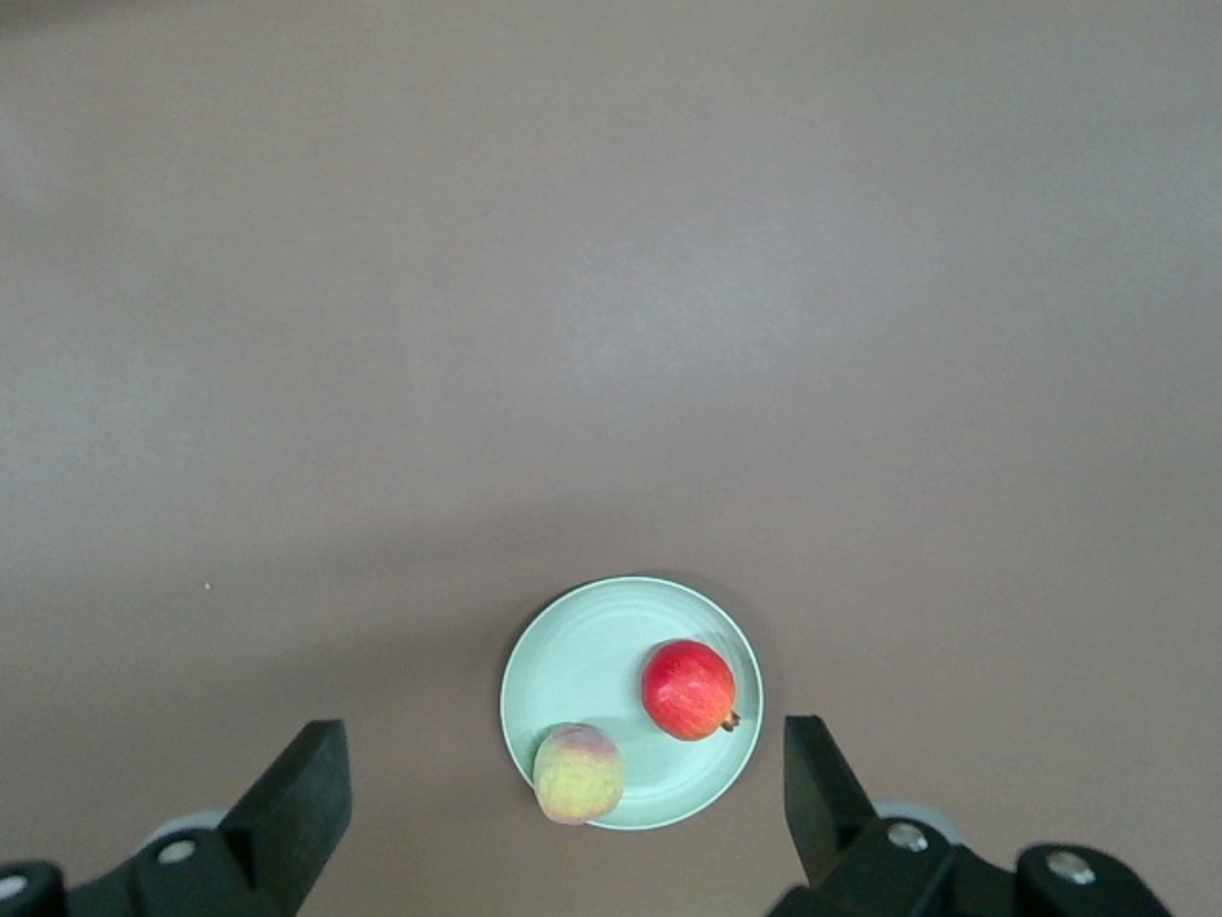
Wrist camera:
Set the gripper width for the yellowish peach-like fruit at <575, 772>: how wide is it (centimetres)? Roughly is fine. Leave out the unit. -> 7
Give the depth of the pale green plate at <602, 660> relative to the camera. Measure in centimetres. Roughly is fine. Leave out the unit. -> 65
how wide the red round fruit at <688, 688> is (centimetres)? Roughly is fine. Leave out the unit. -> 8
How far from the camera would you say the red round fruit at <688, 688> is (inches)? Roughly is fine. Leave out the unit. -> 23
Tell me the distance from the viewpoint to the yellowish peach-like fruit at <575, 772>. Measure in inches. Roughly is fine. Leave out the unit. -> 23
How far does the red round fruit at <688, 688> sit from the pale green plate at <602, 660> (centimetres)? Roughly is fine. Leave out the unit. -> 9
